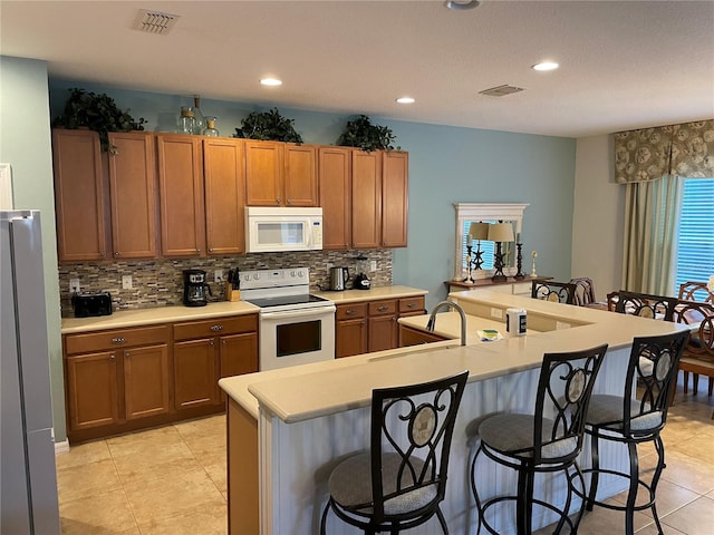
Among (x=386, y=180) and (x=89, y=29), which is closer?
(x=89, y=29)

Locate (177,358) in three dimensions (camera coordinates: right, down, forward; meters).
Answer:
(-1.37, 0.69, 3.99)

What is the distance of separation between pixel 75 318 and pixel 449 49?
3.21 m

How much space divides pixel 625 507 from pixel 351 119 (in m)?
3.98

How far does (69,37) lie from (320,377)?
2.33m

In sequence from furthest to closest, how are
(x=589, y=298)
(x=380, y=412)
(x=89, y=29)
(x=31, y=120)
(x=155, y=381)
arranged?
1. (x=589, y=298)
2. (x=155, y=381)
3. (x=31, y=120)
4. (x=89, y=29)
5. (x=380, y=412)

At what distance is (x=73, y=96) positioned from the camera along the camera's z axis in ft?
12.1

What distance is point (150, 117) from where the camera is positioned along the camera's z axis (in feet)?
13.9

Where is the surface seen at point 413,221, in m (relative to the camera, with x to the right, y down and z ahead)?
(0.62, -0.51, 5.77)

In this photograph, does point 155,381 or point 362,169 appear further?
point 362,169

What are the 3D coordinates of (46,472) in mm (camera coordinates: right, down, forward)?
(-1202, 792, 2021)

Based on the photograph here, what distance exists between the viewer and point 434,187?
5.89m

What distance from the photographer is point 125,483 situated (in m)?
3.25

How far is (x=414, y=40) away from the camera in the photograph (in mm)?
2873

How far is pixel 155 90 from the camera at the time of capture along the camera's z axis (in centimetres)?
416

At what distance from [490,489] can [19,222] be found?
7.61 feet

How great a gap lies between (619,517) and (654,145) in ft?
15.1

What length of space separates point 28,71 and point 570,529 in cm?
411

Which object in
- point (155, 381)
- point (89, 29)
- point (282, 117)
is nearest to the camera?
point (89, 29)

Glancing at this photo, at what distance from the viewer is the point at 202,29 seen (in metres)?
2.70

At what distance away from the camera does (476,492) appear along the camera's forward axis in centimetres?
243

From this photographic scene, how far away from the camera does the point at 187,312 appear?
162 inches

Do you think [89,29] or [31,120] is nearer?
[89,29]
